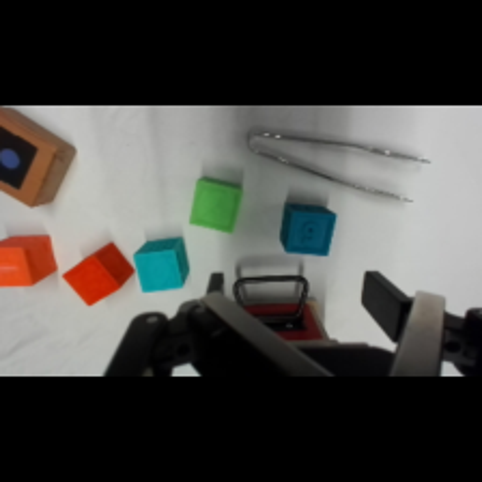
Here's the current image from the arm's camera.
Depth estimate for the wooden block, please. I need it in millimeters. A rough figure will do.
=> Close to 310 mm.
I need the width of the green cube located at x=216, y=203. I need it in millimeters. A rough figure will do.
=> Around 52 mm, I'd say.
If you measured straight from the blue cube located at x=308, y=229 to the wooden block located at x=26, y=160 with a ruler, what would you get, in millimeters? A rough figure will do.
=> 350 mm
Distance of the green cube located at x=216, y=203 from the lens, in millimeters? A rough figure will do.
=> About 317 mm.
